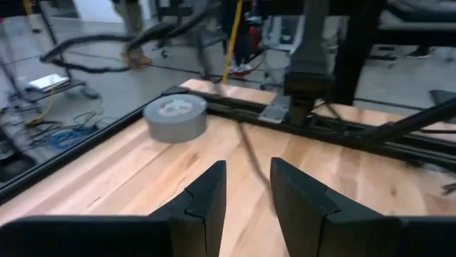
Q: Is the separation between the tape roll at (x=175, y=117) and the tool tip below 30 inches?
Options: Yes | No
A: Yes
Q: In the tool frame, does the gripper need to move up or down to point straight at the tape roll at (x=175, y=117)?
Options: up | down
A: down
